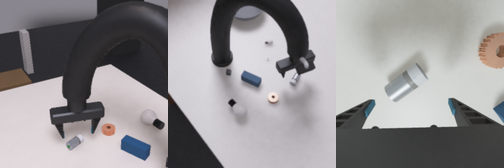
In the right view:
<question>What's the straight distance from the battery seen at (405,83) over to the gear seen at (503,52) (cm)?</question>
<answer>12.4 cm</answer>
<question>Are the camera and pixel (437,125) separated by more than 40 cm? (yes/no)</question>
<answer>no</answer>
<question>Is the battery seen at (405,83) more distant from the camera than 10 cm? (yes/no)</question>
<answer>yes</answer>
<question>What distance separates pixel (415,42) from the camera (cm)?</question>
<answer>16.6 cm</answer>
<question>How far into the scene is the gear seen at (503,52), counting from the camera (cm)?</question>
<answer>15.9 cm</answer>
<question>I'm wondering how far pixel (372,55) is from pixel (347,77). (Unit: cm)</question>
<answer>4.6 cm</answer>
